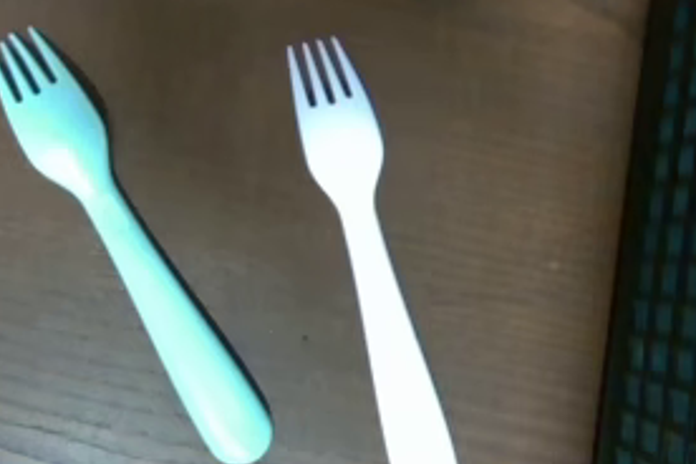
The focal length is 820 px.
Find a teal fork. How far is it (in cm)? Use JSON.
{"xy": [49, 107], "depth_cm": 25.8}
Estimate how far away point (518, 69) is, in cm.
28.2
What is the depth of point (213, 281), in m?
0.273
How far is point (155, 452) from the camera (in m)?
0.272
